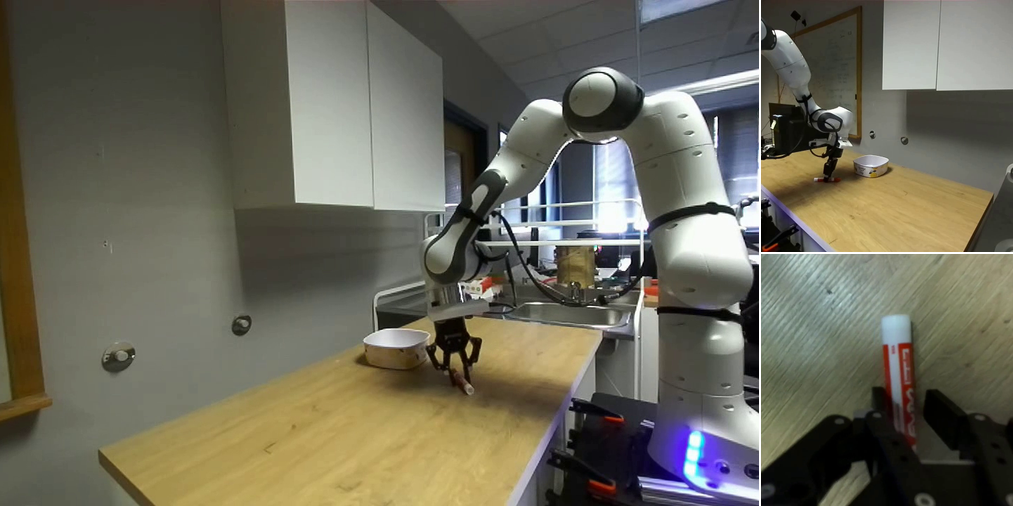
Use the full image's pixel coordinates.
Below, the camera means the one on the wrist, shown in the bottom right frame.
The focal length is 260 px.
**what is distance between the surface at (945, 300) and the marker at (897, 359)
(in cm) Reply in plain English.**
The distance is about 4.8 cm.

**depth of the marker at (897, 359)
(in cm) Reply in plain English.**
15.9 cm from the camera.

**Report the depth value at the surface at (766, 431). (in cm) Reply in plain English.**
That's 17.5 cm.

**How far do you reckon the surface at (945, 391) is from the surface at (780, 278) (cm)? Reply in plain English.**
13.3 cm

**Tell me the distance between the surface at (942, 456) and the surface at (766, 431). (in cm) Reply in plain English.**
It comes to 12.3 cm.

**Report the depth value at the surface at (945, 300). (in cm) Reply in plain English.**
Around 16.8 cm.

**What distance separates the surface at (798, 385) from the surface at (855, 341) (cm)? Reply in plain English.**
It comes to 5.0 cm.

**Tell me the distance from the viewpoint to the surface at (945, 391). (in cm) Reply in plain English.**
About 17.4 cm.

